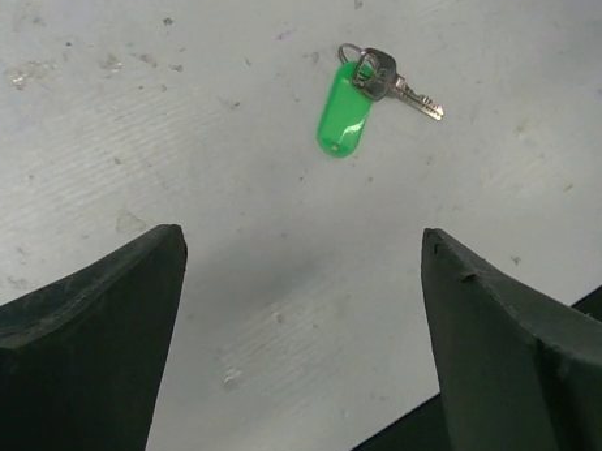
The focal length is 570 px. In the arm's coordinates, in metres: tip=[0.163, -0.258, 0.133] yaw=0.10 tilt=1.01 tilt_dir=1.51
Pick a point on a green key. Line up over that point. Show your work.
Green key: pixel (344, 117)
Spot straight below the gripper: (249, 234)
Error right in the picture: about 0.044 m
Error up in the picture: about 0.058 m
Picture right, in the arm's axes = (cos(yaw), sin(yaw)) = (cos(0.10), sin(0.10)) = (0.995, 0.100)
Picture up, in the arm's axes = (-sin(yaw), cos(yaw)) = (-0.100, 0.995)
Move = error right * picture right + error up * picture up = 0.044 * (0.995, 0.100) + 0.058 * (-0.100, 0.995) = (0.038, 0.062) m
Target = tip + move = (0.163, -0.258) + (0.038, 0.062) = (0.201, -0.196) m
Length of the move = sqrt(0.038^2 + 0.062^2) = 0.073 m
Already lined up (within 0.02 m)? 0.073 >= 0.02, so no
